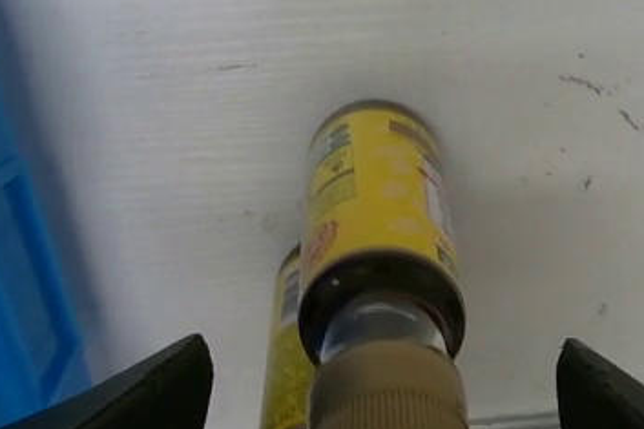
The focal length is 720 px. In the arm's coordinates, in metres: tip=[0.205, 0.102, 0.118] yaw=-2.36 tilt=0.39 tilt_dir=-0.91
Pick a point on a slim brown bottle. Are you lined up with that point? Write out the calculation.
Slim brown bottle: pixel (376, 216)
Where the gripper would land: (382, 353)
Gap right in the image: about -0.001 m
Gap up in the image: about 0.019 m
Image right, in the arm's axes = (cos(yaw), sin(yaw)) = (cos(-2.36), sin(-2.36)) = (-0.710, -0.704)
Image up, in the arm's axes = (-sin(yaw), cos(yaw)) = (0.704, -0.710)
Move = gap right * image right + gap up * image up = -0.001 * (-0.710, -0.704) + 0.019 * (0.704, -0.710) = (0.014, -0.013) m
Goal = tip + move = (0.205, 0.102) + (0.014, -0.013) = (0.219, 0.089) m
Length of the move = sqrt(0.014^2 + (-0.013)^2) = 0.019 m
Lined up (within 0.02 m)? 0.019 < 0.02, so yes
